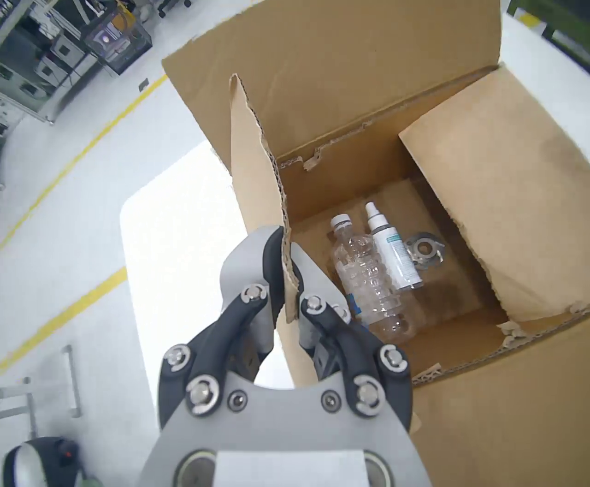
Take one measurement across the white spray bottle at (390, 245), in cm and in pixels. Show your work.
True span ≈ 3.6 cm
Edge pixels: (378, 252), (402, 240)
Apparent span = √((402 − 378)² + (252 − 240)²) = 27 px
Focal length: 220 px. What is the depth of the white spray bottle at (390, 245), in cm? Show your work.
Depth = focal length × true span ÷ apparent span = 220 × 3.6 ÷ 27 = 29.3 cm
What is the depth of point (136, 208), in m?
0.58
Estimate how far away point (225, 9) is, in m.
1.70
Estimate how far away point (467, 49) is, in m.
0.20
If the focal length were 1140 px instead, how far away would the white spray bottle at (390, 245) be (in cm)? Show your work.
Depth = focal length × true span ÷ apparent span = 1140 × 3.6 ÷ 27 = 152.0 cm
